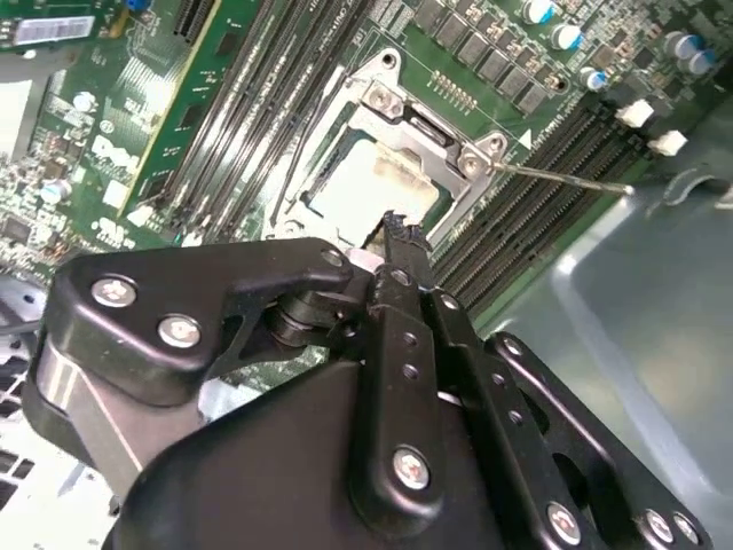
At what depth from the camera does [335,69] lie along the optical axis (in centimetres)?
17.5

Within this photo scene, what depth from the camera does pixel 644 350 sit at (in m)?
0.160

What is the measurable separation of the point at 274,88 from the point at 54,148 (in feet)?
0.329

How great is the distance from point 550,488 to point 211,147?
0.174 metres

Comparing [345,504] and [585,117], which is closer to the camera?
[345,504]

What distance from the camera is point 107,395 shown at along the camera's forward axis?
0.213 ft

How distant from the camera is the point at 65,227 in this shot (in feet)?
0.700

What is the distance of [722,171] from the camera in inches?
6.59

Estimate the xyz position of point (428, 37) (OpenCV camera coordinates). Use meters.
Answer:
(0.024, -0.088, 0.169)

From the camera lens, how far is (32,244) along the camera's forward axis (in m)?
0.218

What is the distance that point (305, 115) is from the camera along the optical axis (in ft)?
0.603

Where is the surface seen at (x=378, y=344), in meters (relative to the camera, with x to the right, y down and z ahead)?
(0.003, 0.014, 0.086)

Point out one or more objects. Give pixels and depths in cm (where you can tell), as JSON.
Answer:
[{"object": "metal cover", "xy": [430, 128], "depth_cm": 18.4}, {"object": "chip", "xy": [367, 189], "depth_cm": 19.4}, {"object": "thin wire lever", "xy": [567, 179]}]

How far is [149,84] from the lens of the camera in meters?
0.179

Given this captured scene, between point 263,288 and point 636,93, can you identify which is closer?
point 263,288

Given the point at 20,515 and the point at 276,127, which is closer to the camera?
the point at 276,127

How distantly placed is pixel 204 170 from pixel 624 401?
186mm

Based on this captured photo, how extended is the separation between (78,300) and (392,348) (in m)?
0.052
